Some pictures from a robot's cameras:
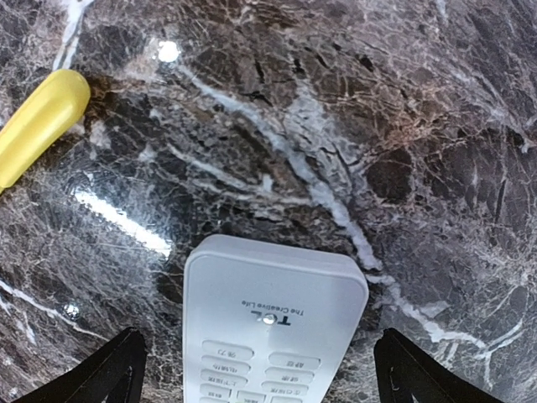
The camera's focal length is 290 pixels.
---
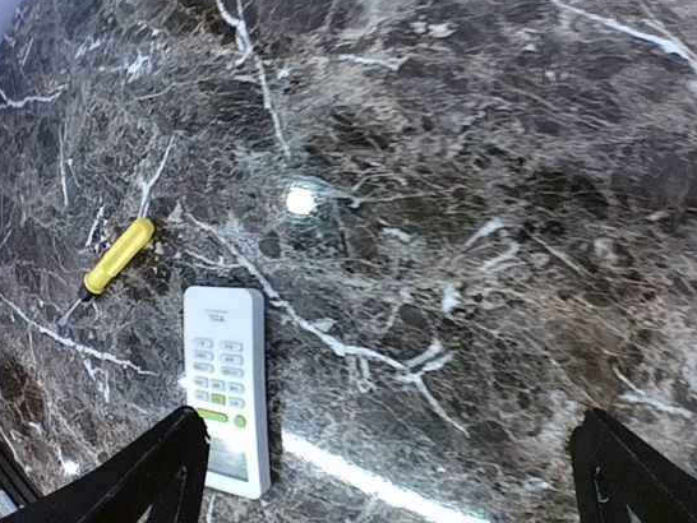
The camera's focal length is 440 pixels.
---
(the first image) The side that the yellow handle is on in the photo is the left.
